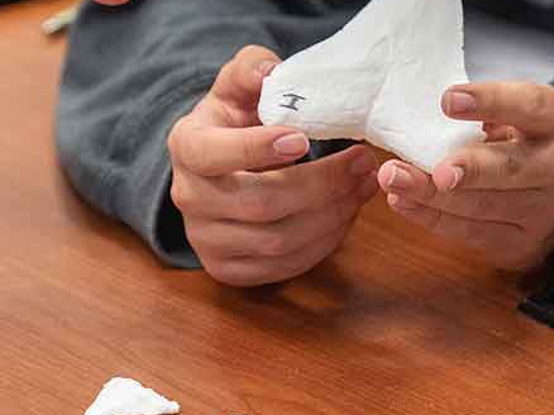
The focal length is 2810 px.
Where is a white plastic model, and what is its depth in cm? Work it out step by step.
Location: (382, 72)
Edges: (266, 123), (463, 19)
Size in the image = √((463 - 266)² + (123 - 19)²) = 223 px
Actual size ≈ 9.5 cm
Depth = focal length · actual size / size in the image = 2810 · 9.5 / 223 = 119.7 cm
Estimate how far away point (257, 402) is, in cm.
116.8
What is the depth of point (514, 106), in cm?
119.4
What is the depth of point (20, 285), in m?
1.250
